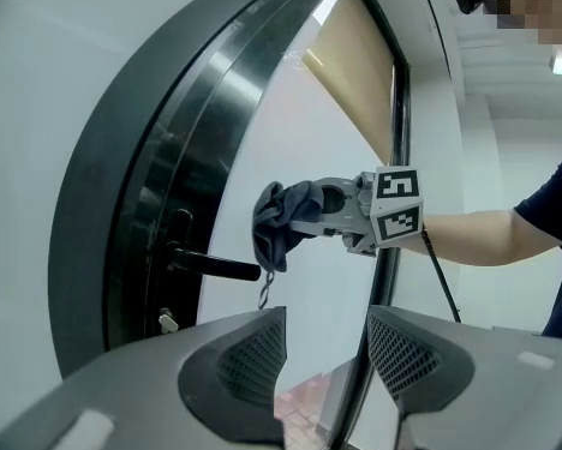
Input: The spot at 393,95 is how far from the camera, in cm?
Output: 76.2 centimeters.
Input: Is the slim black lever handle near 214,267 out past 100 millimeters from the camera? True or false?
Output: True.
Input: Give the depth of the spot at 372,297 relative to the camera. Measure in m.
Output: 0.680 meters.
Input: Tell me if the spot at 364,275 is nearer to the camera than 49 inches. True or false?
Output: True.
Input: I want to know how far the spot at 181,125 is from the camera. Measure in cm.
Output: 20.4 centimeters.
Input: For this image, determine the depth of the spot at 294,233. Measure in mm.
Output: 254 millimeters.
